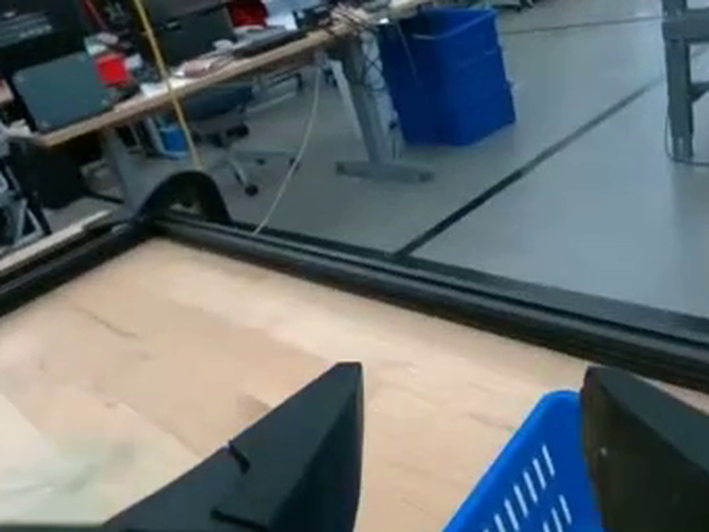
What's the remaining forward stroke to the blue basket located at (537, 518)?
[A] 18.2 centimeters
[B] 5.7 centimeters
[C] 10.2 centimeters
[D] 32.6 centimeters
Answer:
C
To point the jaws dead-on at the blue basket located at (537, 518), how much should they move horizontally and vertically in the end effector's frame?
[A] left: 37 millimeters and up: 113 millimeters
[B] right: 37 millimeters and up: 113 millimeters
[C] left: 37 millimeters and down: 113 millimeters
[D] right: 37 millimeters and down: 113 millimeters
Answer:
D
